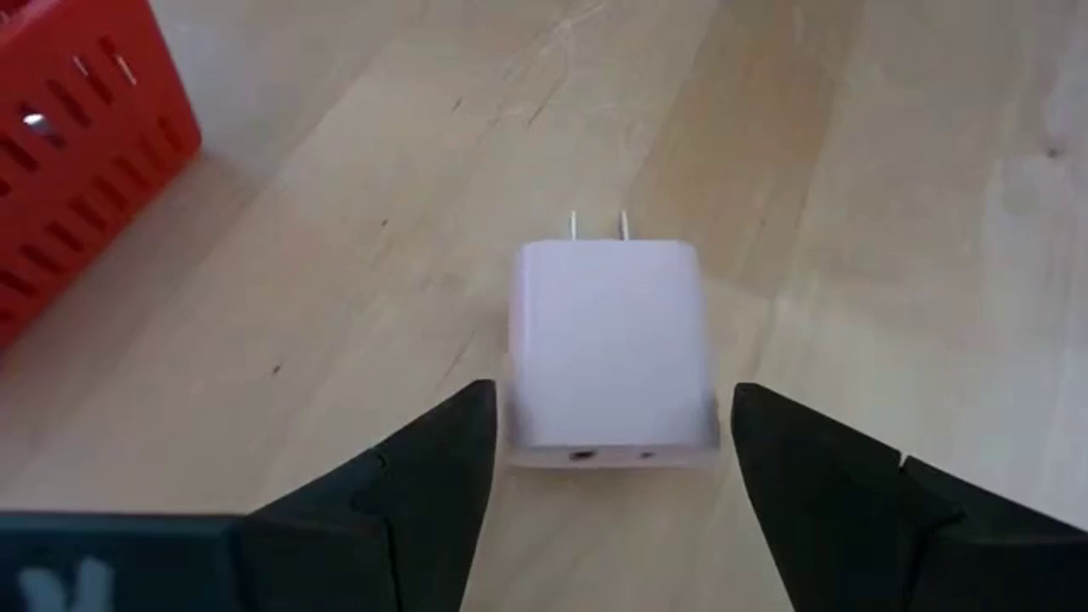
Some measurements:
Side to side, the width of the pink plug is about 41 mm.
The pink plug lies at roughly 111 mm from the camera.
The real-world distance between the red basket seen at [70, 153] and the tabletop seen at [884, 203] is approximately 209 mm.
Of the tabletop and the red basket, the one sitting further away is the tabletop.
